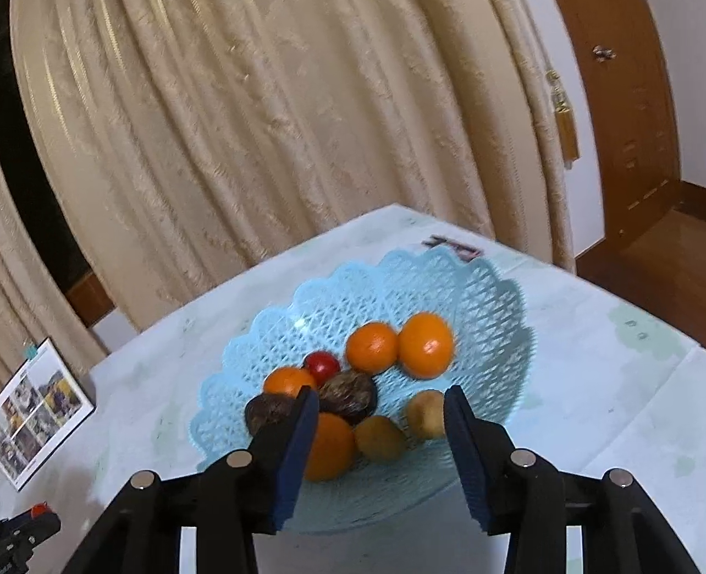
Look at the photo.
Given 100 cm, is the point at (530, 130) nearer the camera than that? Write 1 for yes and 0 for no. 1
